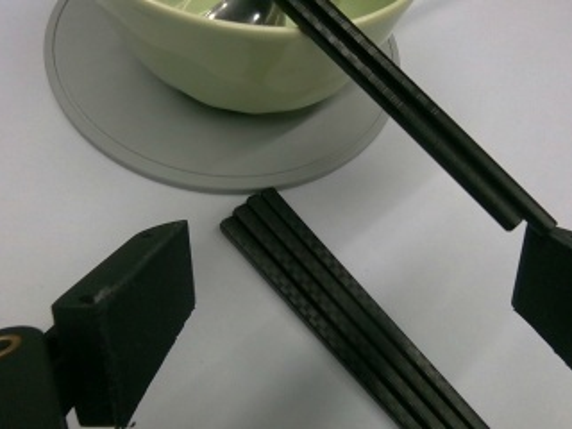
> What depth would a depth sensor at the camera report for pixel [335, 18]?
A) 15 centimeters
B) 6 centimeters
C) 4 centimeters
D) 9 centimeters
D
> What depth would a depth sensor at the camera report for pixel [202, 190]?
A) 28 centimeters
B) 15 centimeters
B
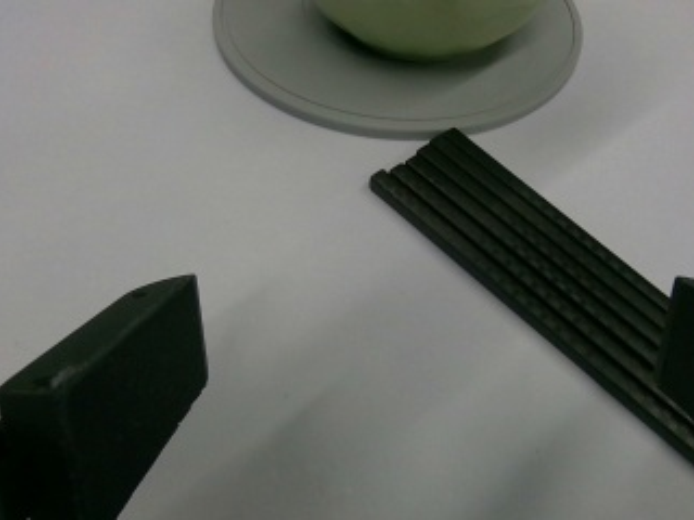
> What depth would a depth sensor at the camera report for pixel [653, 430]?
A) 47 centimeters
B) 11 centimeters
C) 23 centimeters
D) 5 centimeters
B
> What depth would a depth sensor at the camera report for pixel [395, 165]?
A) 22 centimeters
B) 31 centimeters
C) 44 centimeters
D) 15 centimeters
D
